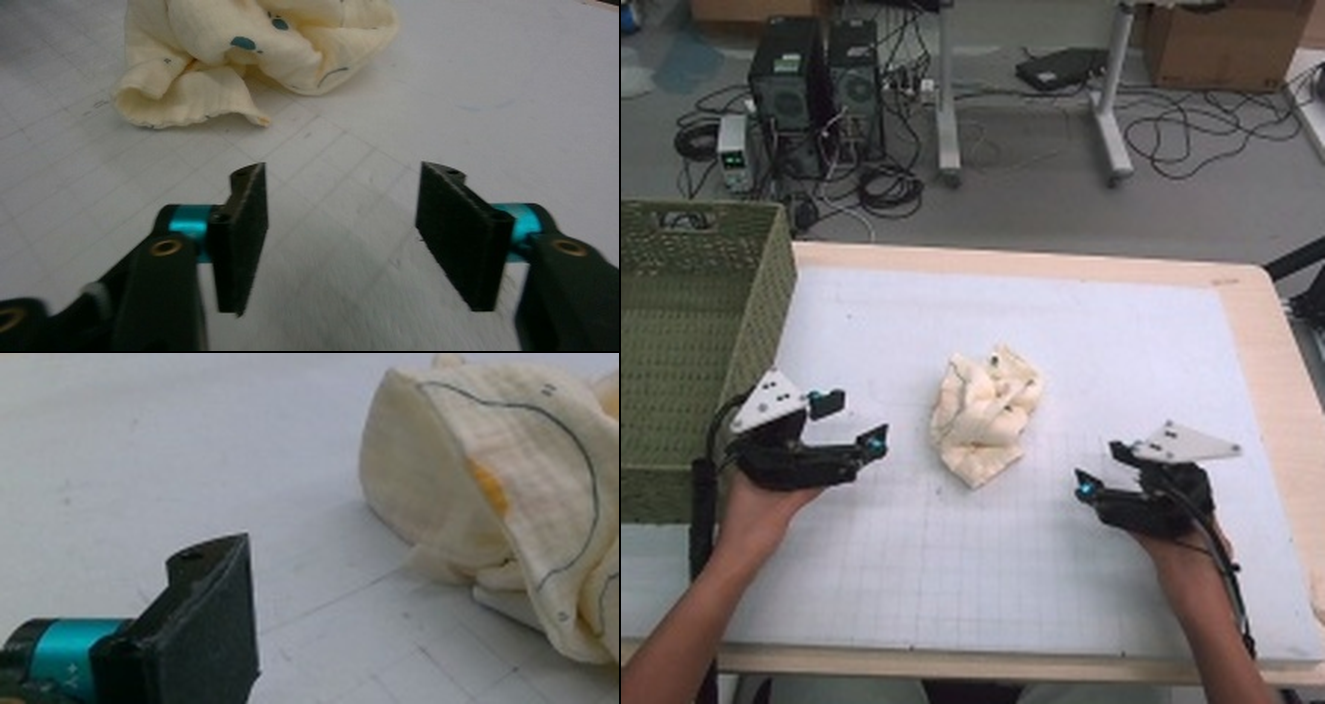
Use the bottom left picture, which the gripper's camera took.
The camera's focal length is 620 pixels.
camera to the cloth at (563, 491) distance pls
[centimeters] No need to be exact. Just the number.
18
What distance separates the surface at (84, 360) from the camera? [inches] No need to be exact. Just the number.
13
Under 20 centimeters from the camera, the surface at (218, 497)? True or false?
false
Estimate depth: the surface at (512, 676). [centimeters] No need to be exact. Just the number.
19
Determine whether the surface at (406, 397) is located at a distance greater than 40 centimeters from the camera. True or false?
false
